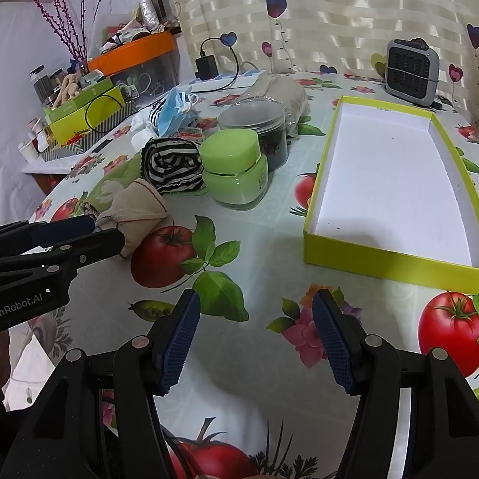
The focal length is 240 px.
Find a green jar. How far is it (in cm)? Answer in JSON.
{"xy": [235, 175], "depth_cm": 18.8}
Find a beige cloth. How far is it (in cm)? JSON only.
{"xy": [137, 209], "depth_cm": 19.2}
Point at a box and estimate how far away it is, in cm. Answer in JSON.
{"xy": [68, 129], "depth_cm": 50.2}
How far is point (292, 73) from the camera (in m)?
0.537
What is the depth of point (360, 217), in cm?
19.0
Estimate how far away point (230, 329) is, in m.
0.149
